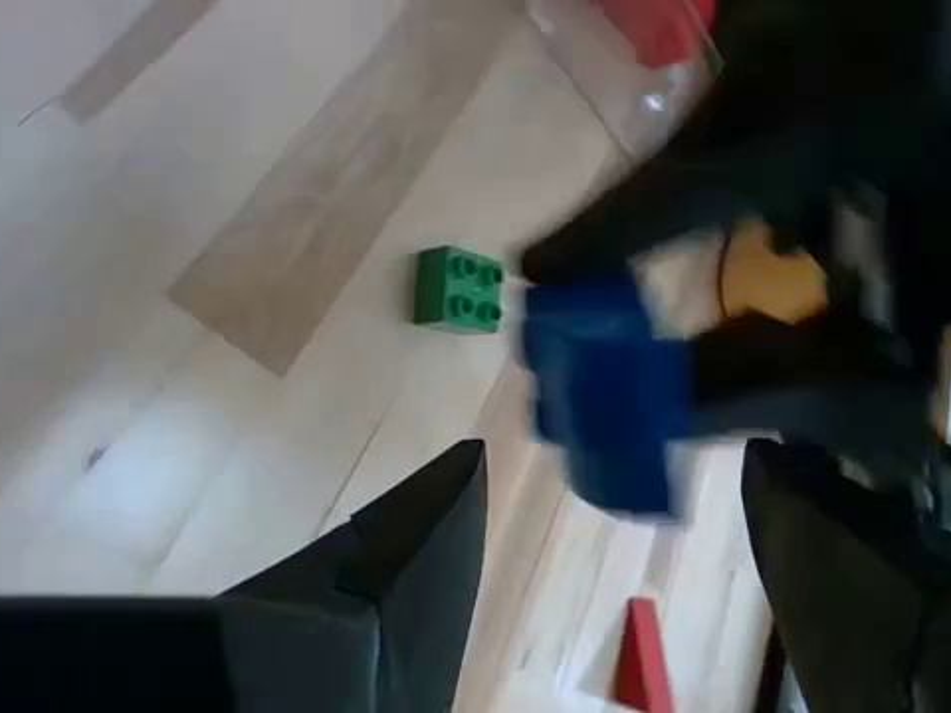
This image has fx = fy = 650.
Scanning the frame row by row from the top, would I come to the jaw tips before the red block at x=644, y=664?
yes
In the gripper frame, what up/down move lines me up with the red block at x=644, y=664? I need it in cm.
down by 24.1 centimetres
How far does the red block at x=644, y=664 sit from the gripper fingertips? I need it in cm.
31.1 centimetres
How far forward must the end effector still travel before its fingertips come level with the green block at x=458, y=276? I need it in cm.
16.3 centimetres
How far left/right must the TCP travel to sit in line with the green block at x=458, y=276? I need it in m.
left by 0.047 metres
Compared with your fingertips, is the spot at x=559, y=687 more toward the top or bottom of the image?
bottom
